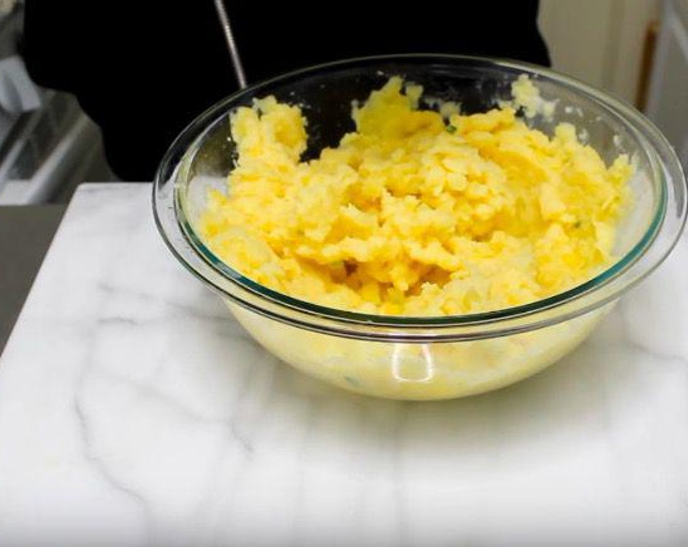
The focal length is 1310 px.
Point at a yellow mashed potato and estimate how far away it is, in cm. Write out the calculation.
Pixel: (415, 208)
Edge pixels: (208, 204), (621, 211)
Span in the image = √((621 − 208)² + (211 − 204)²) = 413 px
True span ≈ 20.5 cm
Distance from the camera = focal length × true span ÷ span in the image = 1310 × 20.5 ÷ 413 = 65.0 cm
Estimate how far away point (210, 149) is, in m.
0.68
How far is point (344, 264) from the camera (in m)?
0.65
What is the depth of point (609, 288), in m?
0.58
